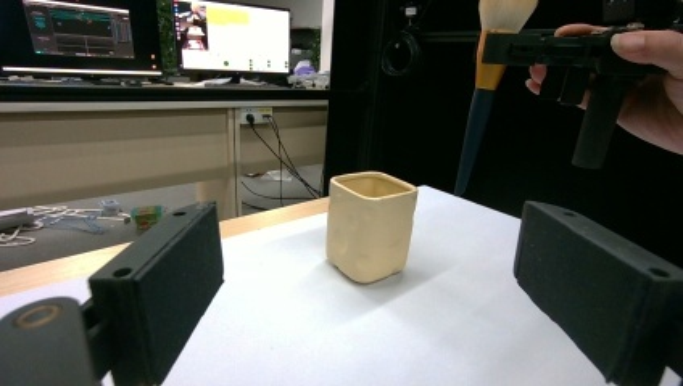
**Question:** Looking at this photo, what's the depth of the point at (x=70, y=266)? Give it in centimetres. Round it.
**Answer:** Roughly 42 cm

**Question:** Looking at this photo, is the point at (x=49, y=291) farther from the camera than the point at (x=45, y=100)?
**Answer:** No

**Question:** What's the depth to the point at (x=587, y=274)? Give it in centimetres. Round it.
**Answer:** Roughly 8 cm

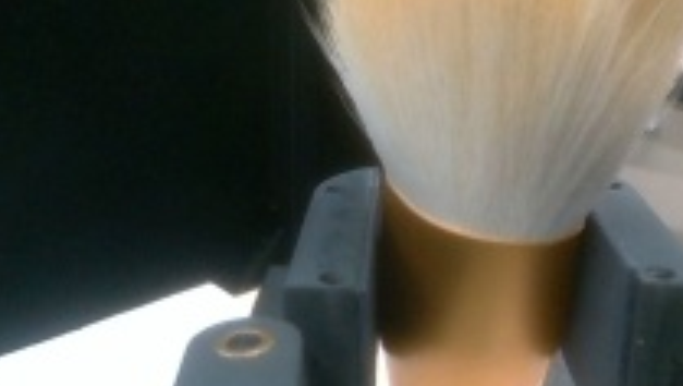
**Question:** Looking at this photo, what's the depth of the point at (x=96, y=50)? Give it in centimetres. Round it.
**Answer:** Roughly 130 cm

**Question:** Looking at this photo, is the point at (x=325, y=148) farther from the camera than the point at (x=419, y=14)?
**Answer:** Yes

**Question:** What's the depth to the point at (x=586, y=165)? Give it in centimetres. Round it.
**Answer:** Roughly 8 cm

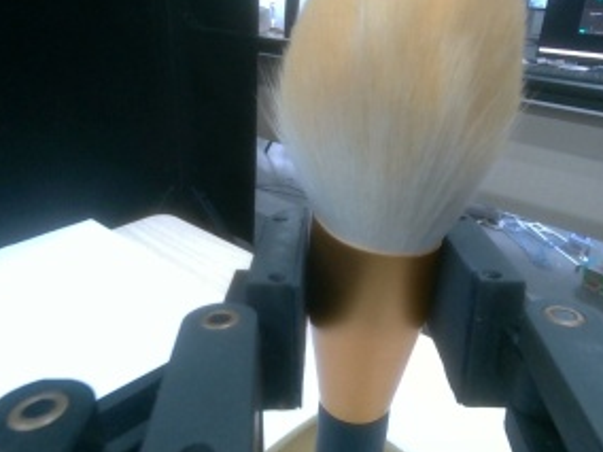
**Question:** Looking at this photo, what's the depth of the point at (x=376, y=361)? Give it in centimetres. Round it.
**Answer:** Roughly 10 cm

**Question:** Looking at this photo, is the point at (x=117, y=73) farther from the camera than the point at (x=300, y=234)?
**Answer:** Yes

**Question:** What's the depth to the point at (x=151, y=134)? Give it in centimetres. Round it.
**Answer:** Roughly 141 cm

